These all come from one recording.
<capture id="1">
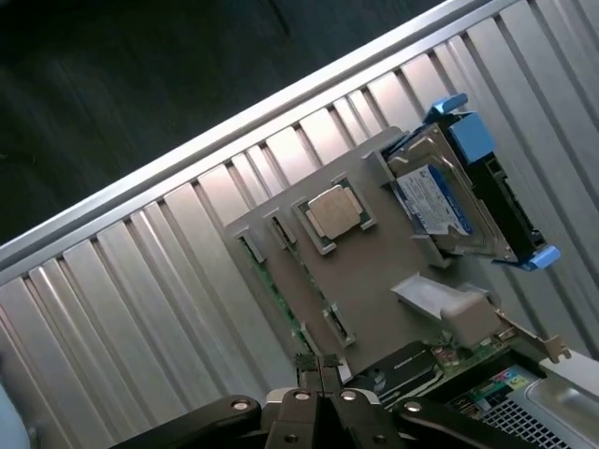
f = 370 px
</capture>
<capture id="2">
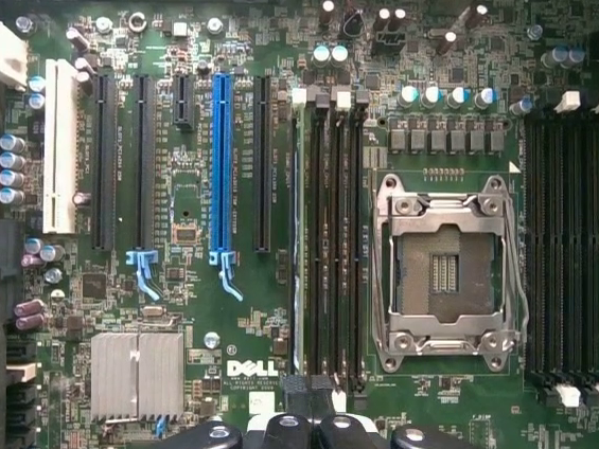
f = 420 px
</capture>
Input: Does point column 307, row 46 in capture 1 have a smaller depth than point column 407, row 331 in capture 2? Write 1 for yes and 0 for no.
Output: 0
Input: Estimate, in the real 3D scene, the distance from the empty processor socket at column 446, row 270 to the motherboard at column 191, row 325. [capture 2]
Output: approx. 13.7 centimetres
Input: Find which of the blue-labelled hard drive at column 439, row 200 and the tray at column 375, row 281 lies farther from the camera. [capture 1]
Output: the tray
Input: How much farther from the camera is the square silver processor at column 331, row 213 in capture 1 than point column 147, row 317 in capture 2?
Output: 14.3 centimetres
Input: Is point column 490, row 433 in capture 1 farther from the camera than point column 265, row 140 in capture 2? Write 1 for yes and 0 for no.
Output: 0
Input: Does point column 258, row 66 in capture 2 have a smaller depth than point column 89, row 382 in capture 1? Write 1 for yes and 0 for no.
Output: 1
